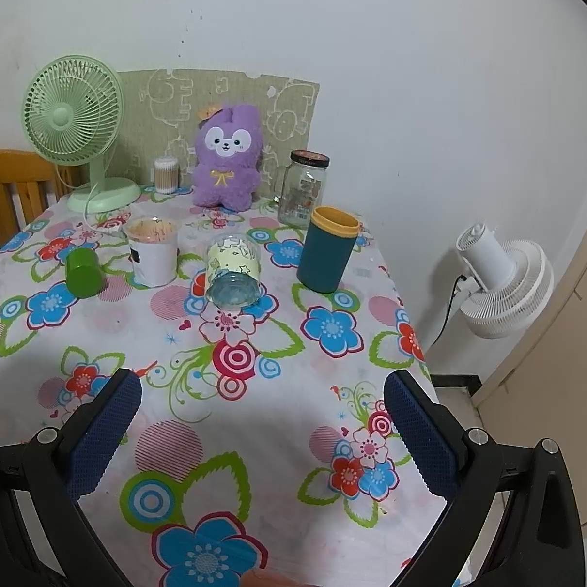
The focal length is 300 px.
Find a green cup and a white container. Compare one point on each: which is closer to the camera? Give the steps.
Green cup: at (332, 231), depth ≈ 35.5 cm
White container: at (165, 166), depth ≈ 58.8 cm
Compare the depths: 35.5 < 58.8
Closer to the camera: green cup
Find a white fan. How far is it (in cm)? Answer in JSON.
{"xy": [512, 273], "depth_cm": 52.5}
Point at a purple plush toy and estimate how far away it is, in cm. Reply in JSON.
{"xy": [230, 142], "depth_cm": 52.7}
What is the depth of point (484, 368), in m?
1.068
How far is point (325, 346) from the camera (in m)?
0.337
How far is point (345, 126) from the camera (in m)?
0.563
